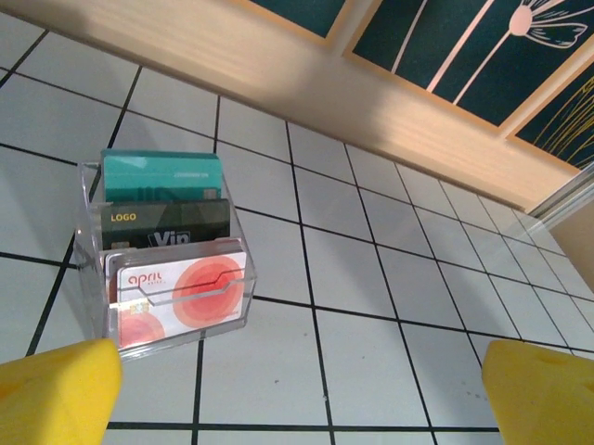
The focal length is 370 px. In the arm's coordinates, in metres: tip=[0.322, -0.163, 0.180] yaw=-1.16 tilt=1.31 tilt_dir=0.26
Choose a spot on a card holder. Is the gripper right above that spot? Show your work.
Card holder: pixel (151, 298)
Spot straight below the gripper: below the image
Error right in the image: about -0.032 m
Error up in the image: about 0.088 m
Image right, in the arm's axes = (cos(yaw), sin(yaw)) = (cos(-1.16), sin(-1.16)) = (0.399, -0.917)
Image up, in the arm's axes = (-sin(yaw), cos(yaw)) = (0.917, 0.399)
Move = error right * image right + error up * image up = -0.032 * (0.399, -0.917) + 0.088 * (0.917, 0.399) = (0.068, 0.064) m
New position = tip + move = (0.322, -0.163) + (0.068, 0.064) = (0.390, -0.099) m
Length of the move = sqrt(0.068^2 + 0.064^2) = 0.093 m
Lined up (within 0.02 m)? 0.093 >= 0.02, so no
